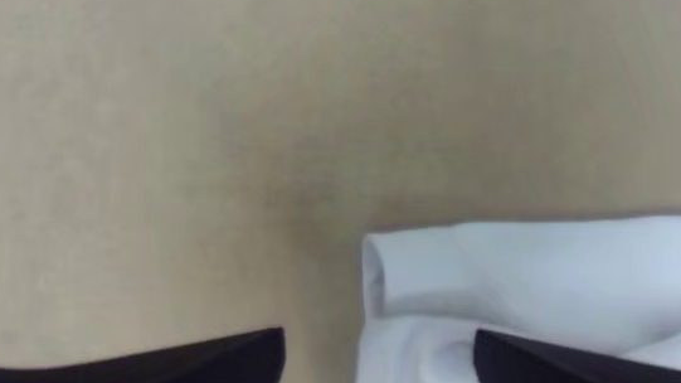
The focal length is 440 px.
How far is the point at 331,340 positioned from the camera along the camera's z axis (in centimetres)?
15.3

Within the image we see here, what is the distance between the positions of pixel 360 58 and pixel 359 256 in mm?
74

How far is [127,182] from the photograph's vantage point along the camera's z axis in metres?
0.148

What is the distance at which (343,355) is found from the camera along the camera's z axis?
15.3 cm

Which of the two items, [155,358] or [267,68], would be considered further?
[267,68]

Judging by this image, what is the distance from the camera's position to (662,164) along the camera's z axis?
0.172 m

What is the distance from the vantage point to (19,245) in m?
0.142

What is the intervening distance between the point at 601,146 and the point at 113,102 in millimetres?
203

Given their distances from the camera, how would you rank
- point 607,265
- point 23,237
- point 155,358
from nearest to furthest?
point 155,358 < point 23,237 < point 607,265

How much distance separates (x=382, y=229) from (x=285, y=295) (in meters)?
0.042

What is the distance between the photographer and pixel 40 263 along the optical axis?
14.3 cm

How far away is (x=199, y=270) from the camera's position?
0.490 ft

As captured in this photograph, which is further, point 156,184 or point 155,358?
point 156,184

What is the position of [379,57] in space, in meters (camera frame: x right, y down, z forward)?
(0.014, -0.051, 0.159)

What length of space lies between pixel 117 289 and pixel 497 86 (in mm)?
168

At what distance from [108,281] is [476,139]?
15.1cm

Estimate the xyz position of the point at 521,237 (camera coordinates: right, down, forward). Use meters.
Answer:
(0.071, 0.017, 0.161)

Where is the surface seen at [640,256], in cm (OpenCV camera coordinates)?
(13.9, 2.8, 16.6)

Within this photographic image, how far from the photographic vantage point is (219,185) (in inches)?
5.96

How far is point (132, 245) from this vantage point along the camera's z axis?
0.483ft

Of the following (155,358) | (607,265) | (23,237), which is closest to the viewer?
(155,358)
